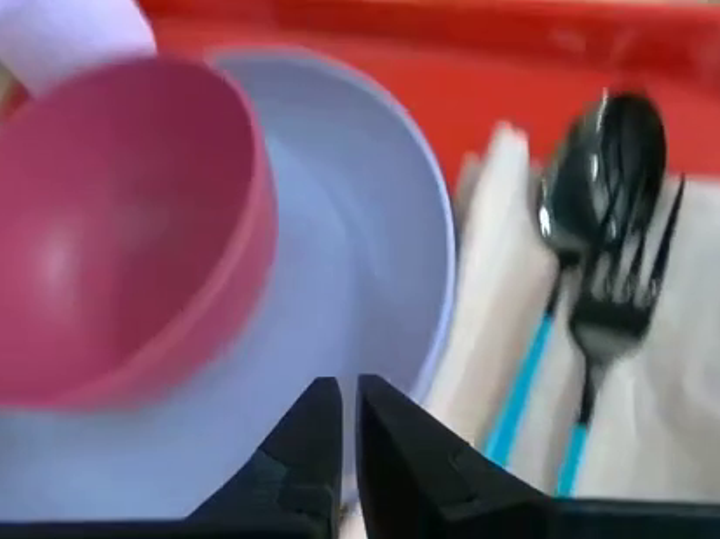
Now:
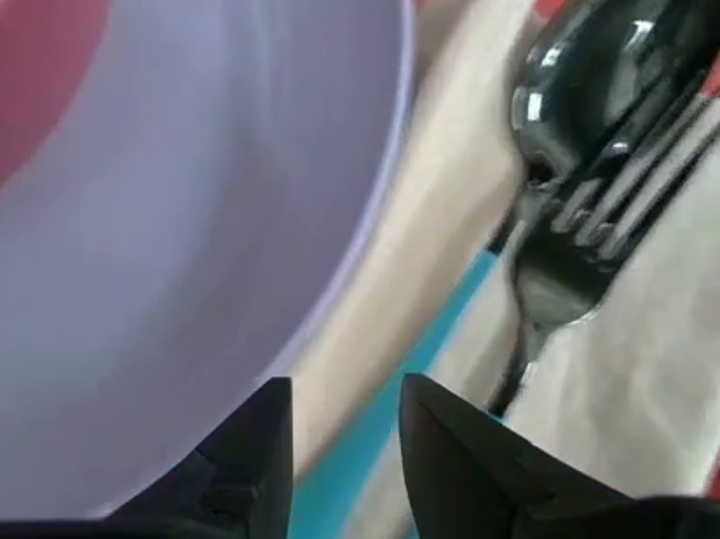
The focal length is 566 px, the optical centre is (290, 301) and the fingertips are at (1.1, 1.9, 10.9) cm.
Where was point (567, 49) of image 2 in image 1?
[560, 179]
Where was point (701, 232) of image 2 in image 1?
[706, 270]
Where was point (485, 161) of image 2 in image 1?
[528, 260]
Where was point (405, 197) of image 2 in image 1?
[474, 301]
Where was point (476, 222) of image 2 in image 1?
[533, 301]
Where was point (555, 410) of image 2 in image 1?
[632, 418]
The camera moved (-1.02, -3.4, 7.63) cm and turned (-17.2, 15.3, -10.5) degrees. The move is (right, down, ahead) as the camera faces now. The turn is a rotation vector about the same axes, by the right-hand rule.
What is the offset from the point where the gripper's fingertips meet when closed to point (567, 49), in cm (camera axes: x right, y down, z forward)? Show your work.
In image 1: (560, 179)
Lens distortion: small
Without the rotation = (560, 179) rotated by (17.2, -15.3, 10.5) degrees = (442, 45)
Parallax in x = 442 − 567 = -125 px
Pixels from centre = 442 − 290 = 152 px
Depth = (focal length × move right − pixels from centre × move ahead) ÷ parallax = (566 × (-1.02) − 152 × 7.63) ÷ (-125) = (-577.32 − 1159.76) ÷ (-125) = -1737.08 ÷ (-125) = 13.9 cm
Right of the camera = (x − centre x) × depth ÷ focal length = (567 − 290) × 13.9 ÷ 566 = 6.8 cm
Down from the camera = (y − centre y) × depth ÷ focal length = (49 − 301) × 13.9 ÷ 566 = -6.2 cm
Offset = (right, down, depth) − fingertips = (6.8, -6.2, 13.9) − (1.1, 1.9, 10.9) = (5.7, -8.1, 3.0) cm
Between the fingers? no
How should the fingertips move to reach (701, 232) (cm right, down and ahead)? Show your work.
In image 1: (706, 270)
Lens distortion: small
Without the rotation = (706, 270) rotated by (17.2, -15.3, 10.5) degrees = (532, 167)
Parallax in x = 532 − 701 = -169 px
Pixels from centre = 532 − 290 = 242 px
Depth = (focal length × move right − pixels from centre × move ahead) ÷ parallax = (566 × (-1.02) − 242 × 7.63) ÷ (-169) = (-577.32 − 1846.46) ÷ (-169) = -2423.78 ÷ (-169) = 14.3 cm
Right of the camera = (x − centre x) × depth ÷ focal length = (701 − 290) × 14.3 ÷ 566 = 10.4 cm
Down from the camera = (y − centre y) × depth ÷ focal length = (232 − 301) × 14.3 ÷ 566 = -1.7 cm
Offset = (right, down, depth) − fingertips = (10.4, -1.7, 14.3) − (1.1, 1.9, 10.9) = (9.3, -3.6, 3.4) cm
Between the fingers? no
